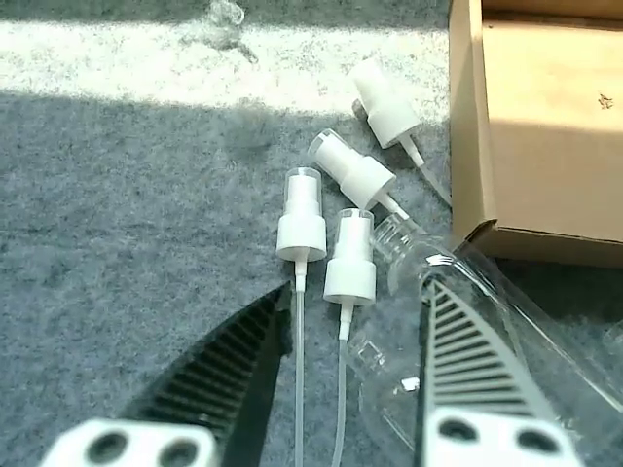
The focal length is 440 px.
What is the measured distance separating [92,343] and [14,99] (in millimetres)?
146

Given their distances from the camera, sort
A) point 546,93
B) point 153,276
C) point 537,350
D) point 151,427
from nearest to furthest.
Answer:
point 151,427
point 537,350
point 153,276
point 546,93

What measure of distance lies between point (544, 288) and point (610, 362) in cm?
4.1

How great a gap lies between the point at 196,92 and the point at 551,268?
0.660 feet

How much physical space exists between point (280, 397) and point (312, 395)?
0.046 feet

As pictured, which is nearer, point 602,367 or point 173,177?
point 602,367

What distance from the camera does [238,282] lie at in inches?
8.16

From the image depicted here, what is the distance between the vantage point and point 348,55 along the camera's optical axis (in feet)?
0.807

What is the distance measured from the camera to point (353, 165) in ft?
0.672

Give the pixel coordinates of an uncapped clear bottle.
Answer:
(469,279)

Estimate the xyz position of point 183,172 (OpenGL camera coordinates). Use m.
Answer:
(-0.065, 0.031, -0.226)

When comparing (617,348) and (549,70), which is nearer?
(617,348)

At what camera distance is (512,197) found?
215 mm

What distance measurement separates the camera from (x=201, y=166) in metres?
0.227

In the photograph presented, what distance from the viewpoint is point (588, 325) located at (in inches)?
7.76

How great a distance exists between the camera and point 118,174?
226 millimetres

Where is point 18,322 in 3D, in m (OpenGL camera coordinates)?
(-0.136, -0.042, -0.204)

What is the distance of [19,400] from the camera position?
0.634 ft
